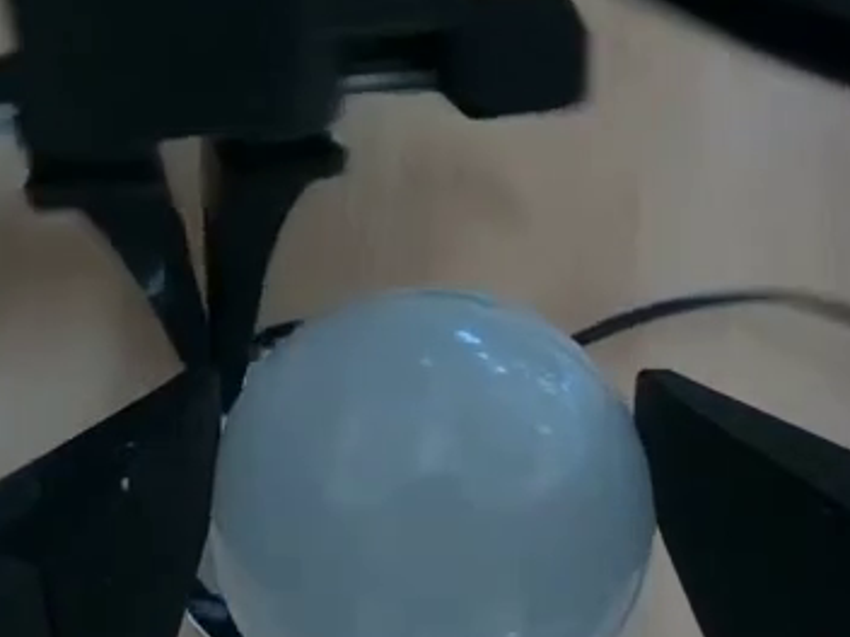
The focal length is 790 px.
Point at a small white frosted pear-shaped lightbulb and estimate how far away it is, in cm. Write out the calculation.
Position in the image: (431, 474)
Edge pixels: (216, 489), (650, 489)
Span in the image = 650 − 216 = 434 px
Real span ≈ 5.5 cm
Distance from the camera = focal length × real span ÷ span in the image = 790 × 5.5 ÷ 434 = 10.0 cm
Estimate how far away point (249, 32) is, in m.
0.116
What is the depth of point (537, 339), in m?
0.105
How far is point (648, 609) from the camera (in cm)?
23.9
